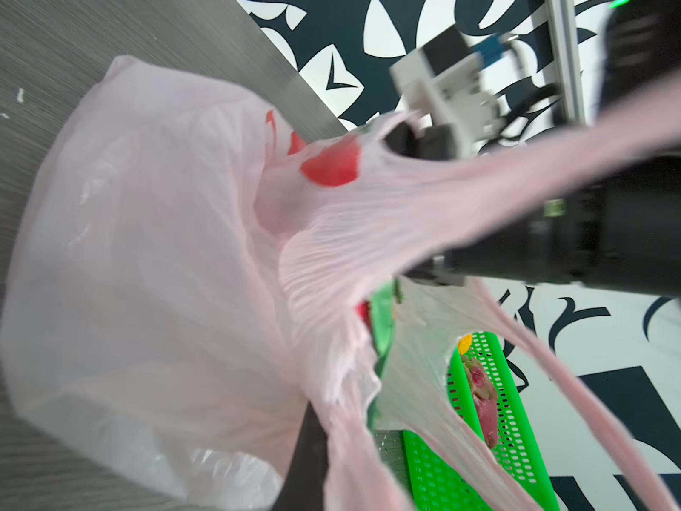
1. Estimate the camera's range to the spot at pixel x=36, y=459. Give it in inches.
4.5 in.
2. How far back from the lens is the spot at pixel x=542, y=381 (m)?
I'd say 0.729 m.
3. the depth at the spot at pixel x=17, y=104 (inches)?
Estimated at 5.9 in.
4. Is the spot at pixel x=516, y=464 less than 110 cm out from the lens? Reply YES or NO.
YES
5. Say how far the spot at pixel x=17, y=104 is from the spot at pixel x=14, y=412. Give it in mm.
Close to 155 mm.
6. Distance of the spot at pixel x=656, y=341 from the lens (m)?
The spot at pixel x=656, y=341 sits about 0.639 m away.
